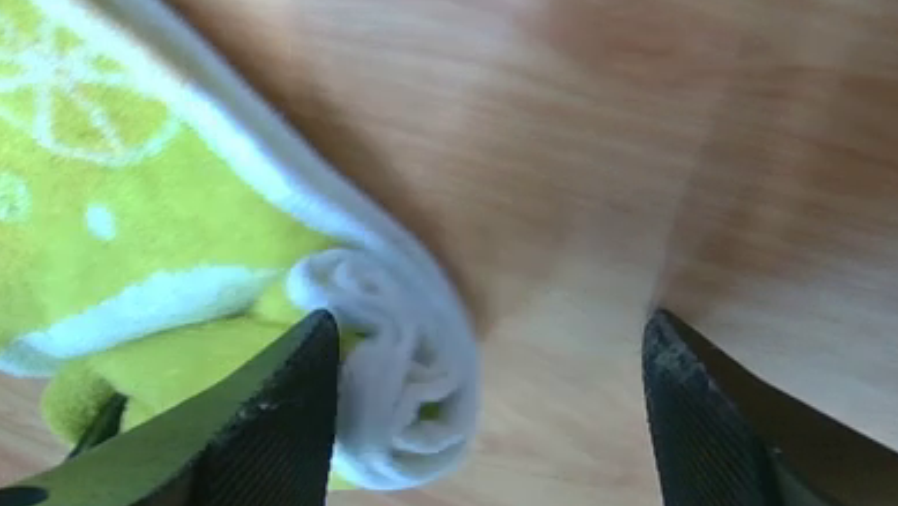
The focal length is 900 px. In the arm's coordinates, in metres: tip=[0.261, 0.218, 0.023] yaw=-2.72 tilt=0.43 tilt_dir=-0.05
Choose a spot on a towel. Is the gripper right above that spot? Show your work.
Towel: pixel (8, 130)
Spot straight below the gripper: (518, 292)
Offset right in the image ≈ -0.093 m
Offset up in the image ≈ 0.020 m
Image right, in the arm's axes = (cos(yaw), sin(yaw)) = (cos(-2.72), sin(-2.72)) = (-0.912, -0.409)
Image up, in the arm's axes = (-sin(yaw), cos(yaw)) = (0.409, -0.912)
Move = offset right * image right + offset up * image up = -0.093 * (-0.912, -0.409) + 0.020 * (0.409, -0.912) = (0.093, 0.020) m
Target = tip + move = (0.261, 0.218) + (0.093, 0.020) = (0.354, 0.238) m
Length of the move = sqrt(0.093^2 + 0.020^2) = 0.095 m
Lined up (within 0.02 m)? 0.095 >= 0.02, so no
